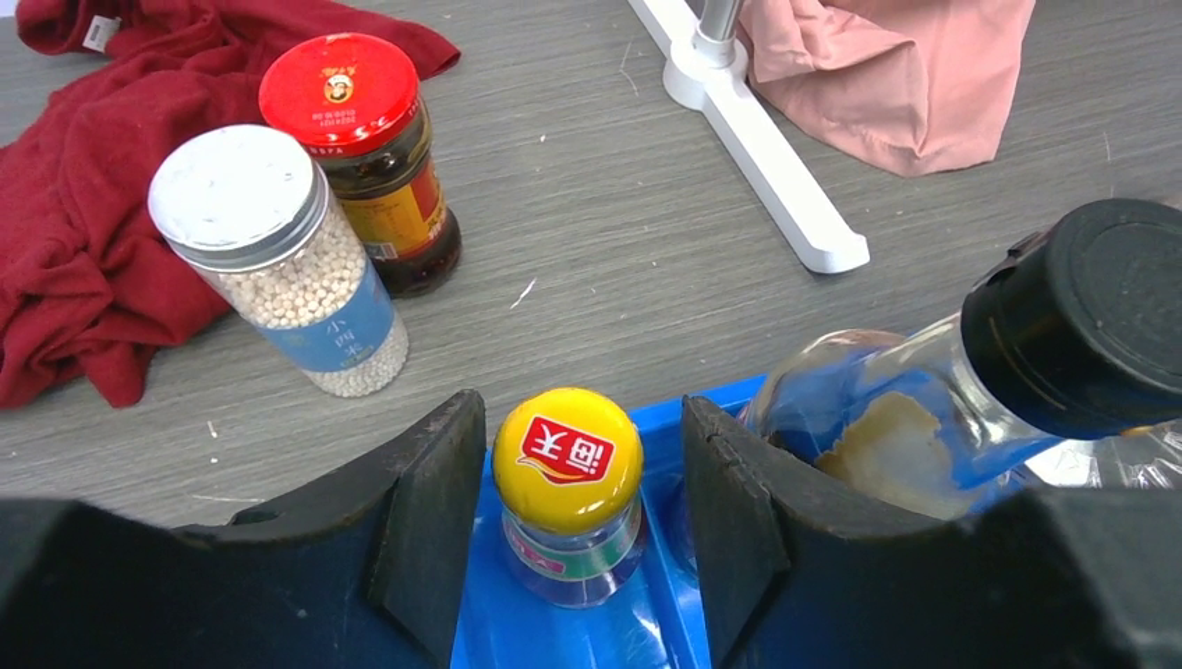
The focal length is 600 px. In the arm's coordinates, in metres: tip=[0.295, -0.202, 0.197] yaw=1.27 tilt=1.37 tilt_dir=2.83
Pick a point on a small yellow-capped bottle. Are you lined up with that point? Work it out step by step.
Small yellow-capped bottle: pixel (568, 456)
Spot straight below the gripper: (580, 410)
Gap right in the picture: about -0.003 m
Gap up in the picture: about -0.017 m
Picture right, in the arm's axes = (cos(yaw), sin(yaw)) = (cos(1.27), sin(1.27)) = (0.296, 0.955)
Picture up, in the arm's axes = (-sin(yaw), cos(yaw)) = (-0.955, 0.296)
Move = gap right * picture right + gap up * picture up = -0.003 * (0.296, 0.955) + (-0.017) * (-0.955, 0.296) = (0.015, -0.008) m
Goal = tip + move = (0.295, -0.202) + (0.015, -0.008) = (0.310, -0.210) m
Distance to move = sqrt(0.015^2 + (-0.008)^2) = 0.017 m
Lined up (within 0.02 m)? 0.017 < 0.02, so yes
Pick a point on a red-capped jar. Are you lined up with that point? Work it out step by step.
Red-capped jar: pixel (338, 96)
Spot straight below the gripper: (580, 410)
Gap right in the picture: about -0.101 m
Gap up in the picture: about 0.151 m
Picture right, in the arm's axes = (cos(yaw), sin(yaw)) = (cos(1.27), sin(1.27)) = (0.296, 0.955)
Picture up, in the arm's axes = (-sin(yaw), cos(yaw)) = (-0.955, 0.296)
Move = gap right * picture right + gap up * picture up = -0.101 * (0.296, 0.955) + 0.151 * (-0.955, 0.296) = (-0.174, -0.052) m
Goal = tip + move = (0.295, -0.202) + (-0.174, -0.052) = (0.121, -0.254) m
Distance to move = sqrt((-0.174)^2 + (-0.052)^2) = 0.182 m
Lined up (within 0.02 m)? 0.182 >= 0.02, so no
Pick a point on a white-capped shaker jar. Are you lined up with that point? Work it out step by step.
White-capped shaker jar: pixel (248, 216)
Spot straight below the gripper: (580, 410)
Gap right in the picture: about -0.115 m
Gap up in the picture: about 0.081 m
Picture right, in the arm's axes = (cos(yaw), sin(yaw)) = (cos(1.27), sin(1.27)) = (0.296, 0.955)
Picture up, in the arm's axes = (-sin(yaw), cos(yaw)) = (-0.955, 0.296)
Move = gap right * picture right + gap up * picture up = -0.115 * (0.296, 0.955) + 0.081 * (-0.955, 0.296) = (-0.111, -0.086) m
Goal = tip + move = (0.295, -0.202) + (-0.111, -0.086) = (0.184, -0.288) m
Distance to move = sqrt((-0.111)^2 + (-0.086)^2) = 0.140 m
Lined up (within 0.02 m)? 0.140 >= 0.02, so no
